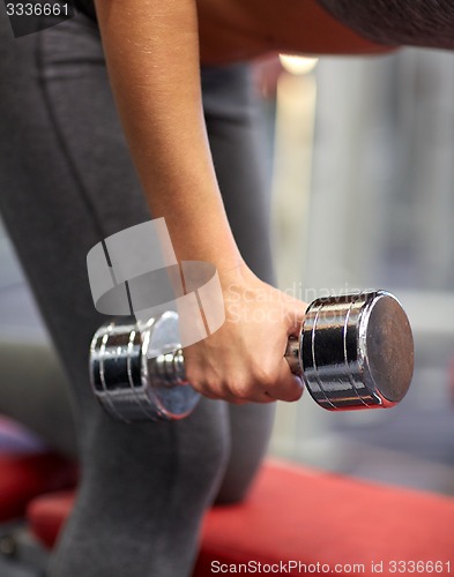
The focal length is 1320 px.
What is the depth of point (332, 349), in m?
0.84
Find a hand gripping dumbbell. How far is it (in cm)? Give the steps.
Position in the image: (320, 356)
Endpoints: (91, 374), (412, 346)
Apparent size = √((412 − 91)² + (374 − 346)²) = 322 px
True size ≈ 21.0 cm
Distance from the camera = focal length × true size ÷ apparent size = 1320 × 21.0 ÷ 322 = 86.1 cm
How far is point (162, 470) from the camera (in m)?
1.05
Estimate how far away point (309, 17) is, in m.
0.97
